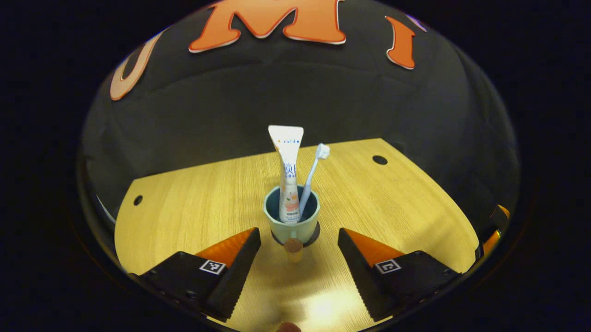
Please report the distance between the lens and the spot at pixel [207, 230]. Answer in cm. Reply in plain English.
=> Along the camera's viewing axis, the spot at pixel [207, 230] is 23.2 cm out.
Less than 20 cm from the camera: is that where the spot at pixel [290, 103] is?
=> no
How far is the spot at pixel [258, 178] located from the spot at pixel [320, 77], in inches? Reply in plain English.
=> The distance separating the spot at pixel [258, 178] and the spot at pixel [320, 77] is roughly 12.5 in.
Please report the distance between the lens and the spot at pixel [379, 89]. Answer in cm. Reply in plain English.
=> Along the camera's viewing axis, the spot at pixel [379, 89] is 33.0 cm out.
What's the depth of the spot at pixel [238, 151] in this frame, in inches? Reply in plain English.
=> The range from the camera to the spot at pixel [238, 151] is 16.6 in.
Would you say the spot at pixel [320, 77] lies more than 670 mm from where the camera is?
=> no
